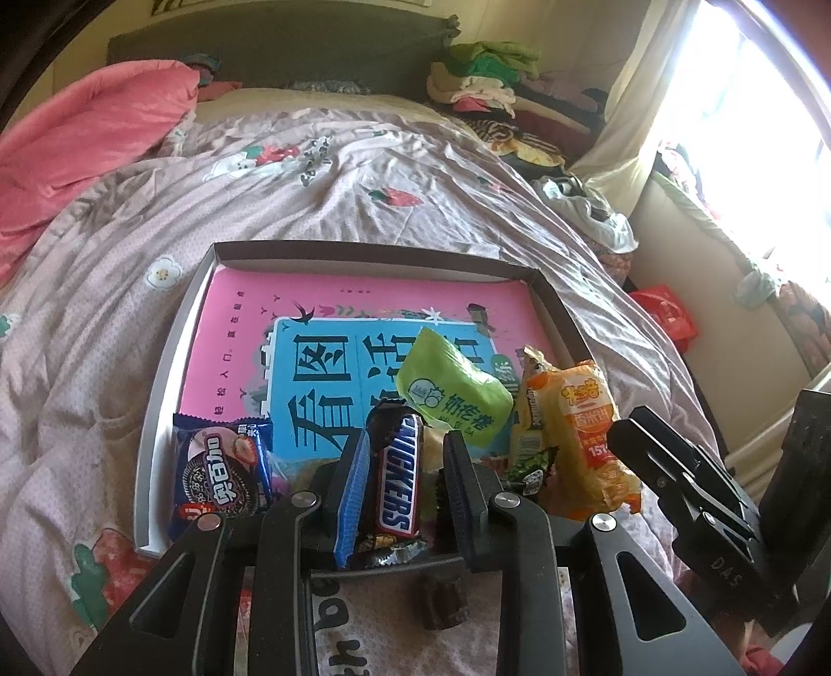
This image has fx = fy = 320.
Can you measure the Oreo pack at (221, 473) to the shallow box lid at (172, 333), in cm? I'd say 9.6 cm.
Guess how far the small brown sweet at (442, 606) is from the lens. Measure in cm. Approximately 12.4 cm.
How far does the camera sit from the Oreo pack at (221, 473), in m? Estimated at 0.127 m.
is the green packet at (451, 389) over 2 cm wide yes
